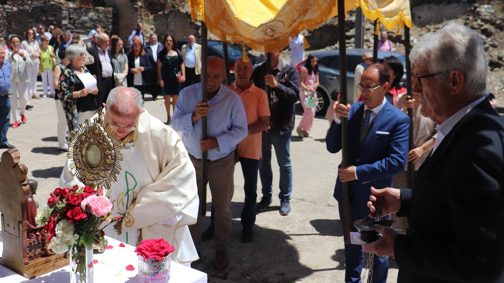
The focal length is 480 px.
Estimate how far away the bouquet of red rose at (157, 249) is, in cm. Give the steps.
Endpoints: (135, 251), (174, 248)
Physical size ~ 20.7 cm
Apparent size = sqrt((174 - 135)**2 + (251 - 248)**2) = 39 px
Distance = focal length * physical size / apparent size = 480 * 20.7 / 39 = 254.8 cm
